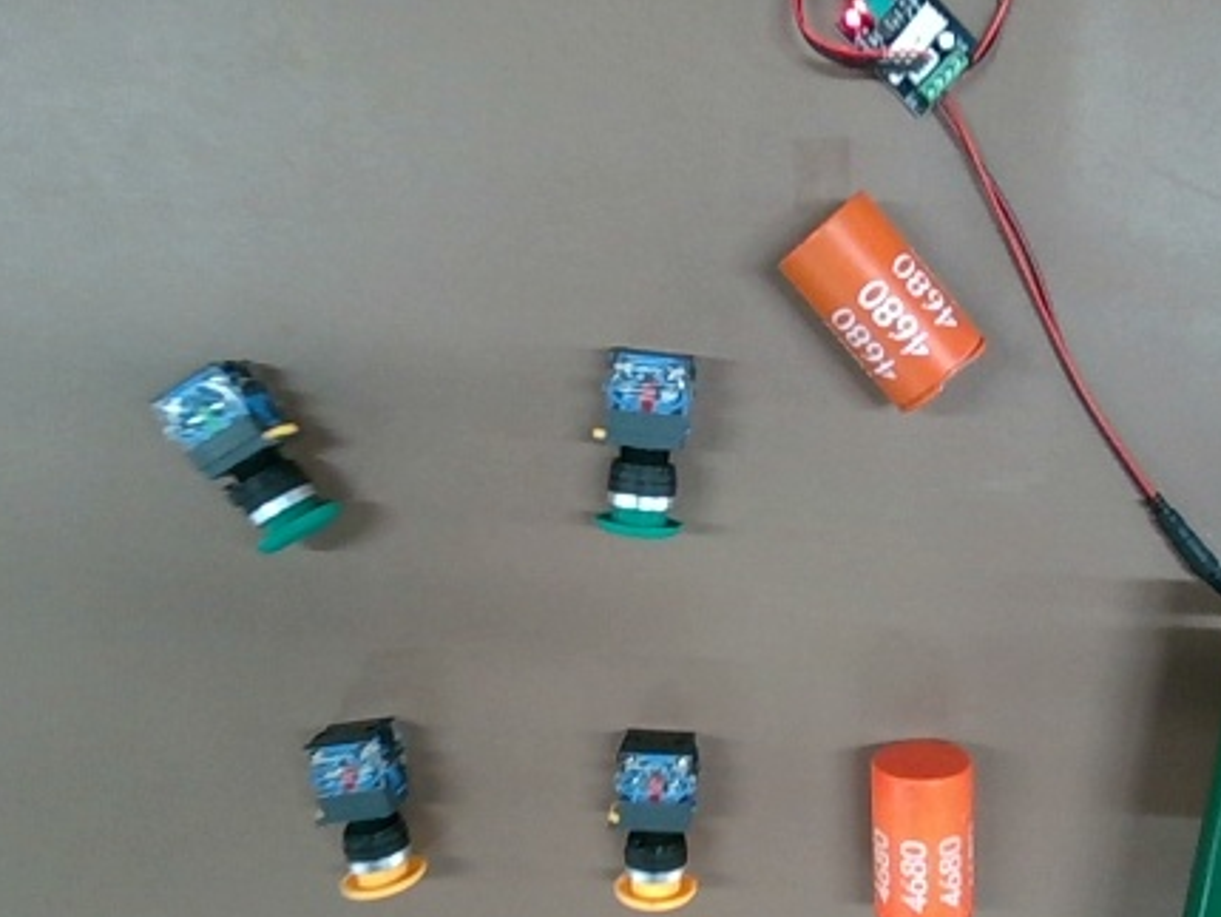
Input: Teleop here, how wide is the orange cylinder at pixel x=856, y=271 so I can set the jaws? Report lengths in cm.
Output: I'd estimate 4.4 centimeters.
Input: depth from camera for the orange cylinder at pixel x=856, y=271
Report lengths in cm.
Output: The camera is 42.3 centimeters from the orange cylinder at pixel x=856, y=271.
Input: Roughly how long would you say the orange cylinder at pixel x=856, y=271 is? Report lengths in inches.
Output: It measures roughly 3.0 inches.
